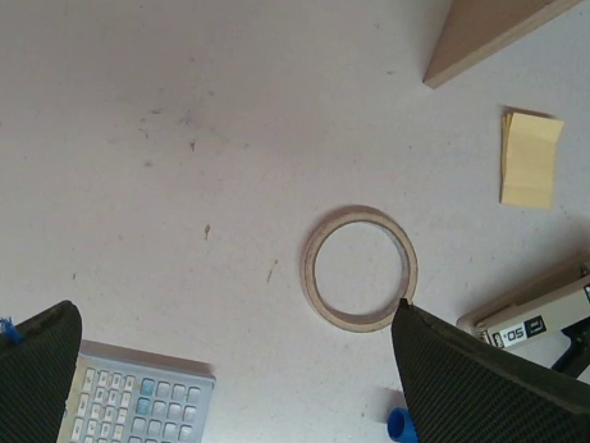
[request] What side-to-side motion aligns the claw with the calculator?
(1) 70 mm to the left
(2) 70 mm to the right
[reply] 1
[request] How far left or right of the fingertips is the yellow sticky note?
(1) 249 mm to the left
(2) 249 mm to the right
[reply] 2
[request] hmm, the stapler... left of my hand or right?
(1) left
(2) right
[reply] 2
